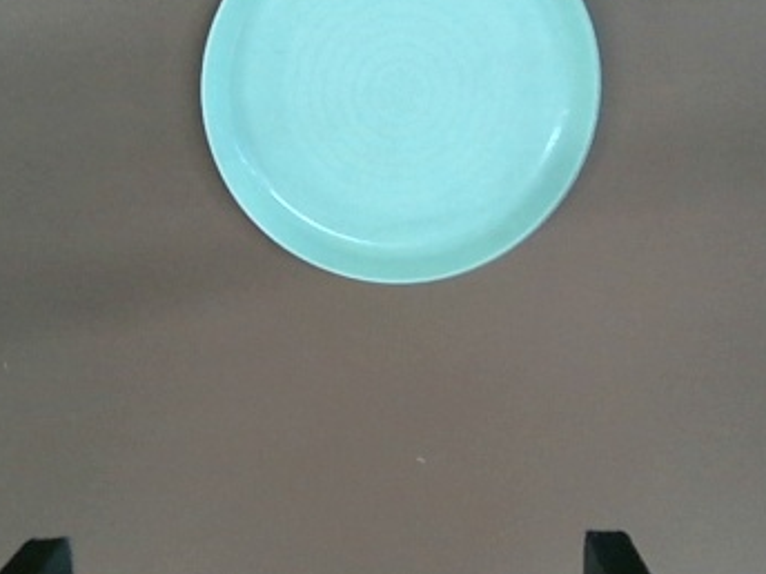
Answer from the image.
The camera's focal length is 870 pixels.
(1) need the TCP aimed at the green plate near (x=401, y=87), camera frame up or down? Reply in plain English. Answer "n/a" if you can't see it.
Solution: In image space, the end effector points at the green plate near (x=401, y=87) after moving up.
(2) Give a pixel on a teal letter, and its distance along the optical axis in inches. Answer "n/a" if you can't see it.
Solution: n/a
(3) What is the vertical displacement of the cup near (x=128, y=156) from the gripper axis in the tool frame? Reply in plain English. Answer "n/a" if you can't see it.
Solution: n/a
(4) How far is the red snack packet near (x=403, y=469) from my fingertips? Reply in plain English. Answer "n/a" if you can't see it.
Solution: n/a
